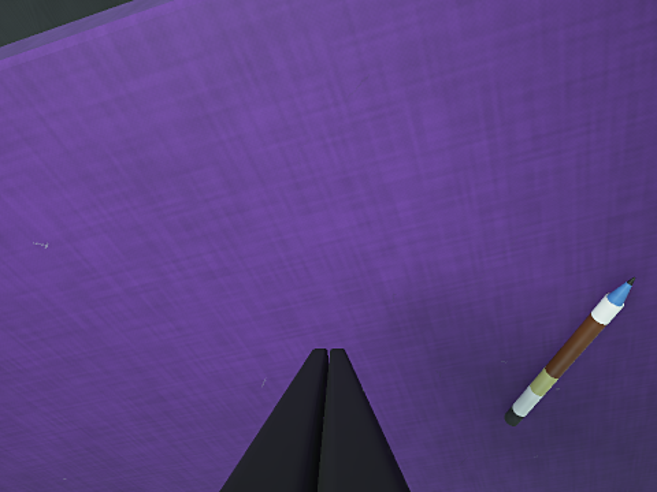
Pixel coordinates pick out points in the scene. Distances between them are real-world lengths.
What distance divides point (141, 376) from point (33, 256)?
0.073 m

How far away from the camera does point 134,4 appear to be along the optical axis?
139mm

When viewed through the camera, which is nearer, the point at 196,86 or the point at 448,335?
the point at 196,86

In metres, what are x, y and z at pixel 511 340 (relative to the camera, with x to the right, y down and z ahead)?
(0.078, 0.041, 0.202)

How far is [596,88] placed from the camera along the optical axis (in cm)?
13.1

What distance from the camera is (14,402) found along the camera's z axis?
0.236m

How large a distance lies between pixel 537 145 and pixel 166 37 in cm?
10.8

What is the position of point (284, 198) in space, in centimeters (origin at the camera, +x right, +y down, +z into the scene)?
(-1.4, -1.5, 15.8)

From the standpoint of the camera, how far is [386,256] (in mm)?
173

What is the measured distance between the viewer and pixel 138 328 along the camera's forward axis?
201 millimetres

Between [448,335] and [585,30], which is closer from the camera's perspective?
[585,30]

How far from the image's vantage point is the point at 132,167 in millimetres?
152

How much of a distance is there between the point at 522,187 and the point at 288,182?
0.247 ft

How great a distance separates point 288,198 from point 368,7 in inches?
2.46

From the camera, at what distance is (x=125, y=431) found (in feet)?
0.826

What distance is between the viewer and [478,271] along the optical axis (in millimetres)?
176

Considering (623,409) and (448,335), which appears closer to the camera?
(448,335)
